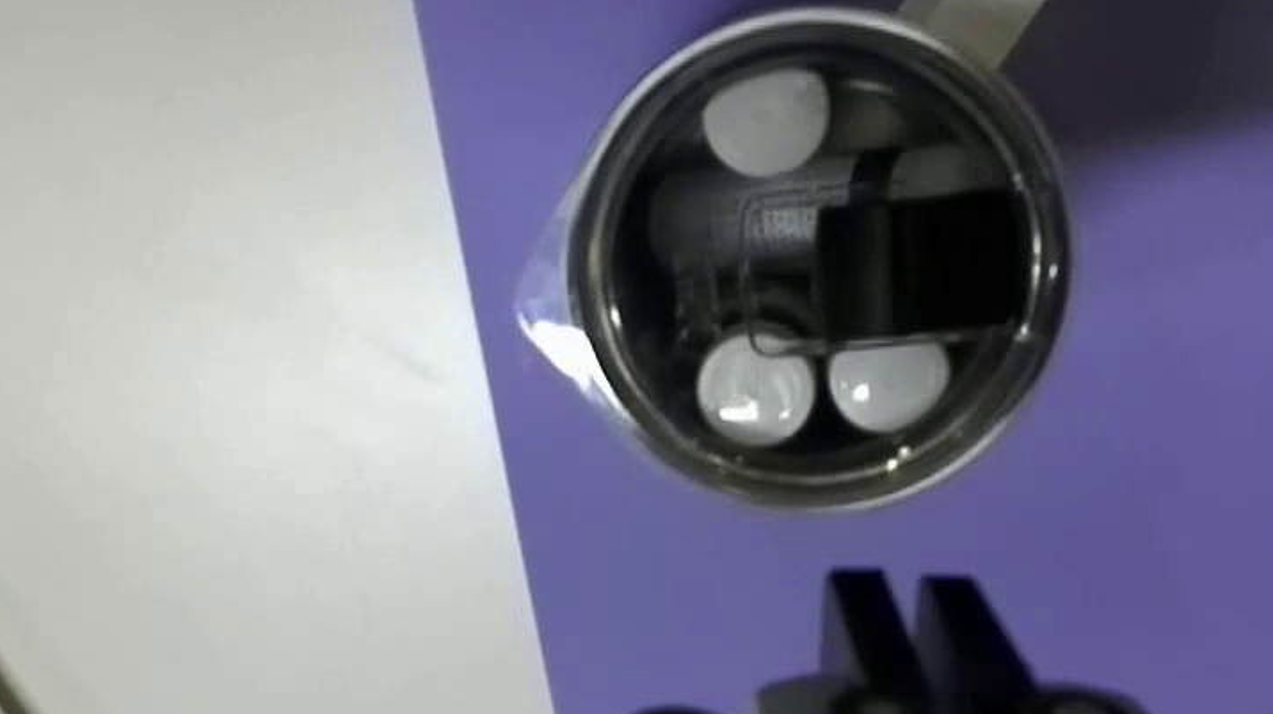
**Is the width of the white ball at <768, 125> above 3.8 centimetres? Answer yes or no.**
no

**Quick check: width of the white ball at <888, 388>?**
It's about 2.1 centimetres across.

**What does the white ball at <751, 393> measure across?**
Looks like 2.2 centimetres.

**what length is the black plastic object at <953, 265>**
Estimated 3.5 centimetres.

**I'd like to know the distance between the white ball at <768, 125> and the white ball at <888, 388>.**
About 5.0 centimetres.

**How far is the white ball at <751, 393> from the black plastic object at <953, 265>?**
Looks like 4.2 centimetres.

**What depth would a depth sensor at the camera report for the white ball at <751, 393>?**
23.5 centimetres or so.

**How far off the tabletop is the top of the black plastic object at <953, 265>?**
Its top is 9.5 centimetres up.

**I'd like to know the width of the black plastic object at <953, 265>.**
2.3 centimetres

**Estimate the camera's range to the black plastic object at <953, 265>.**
About 22.3 centimetres from the camera.

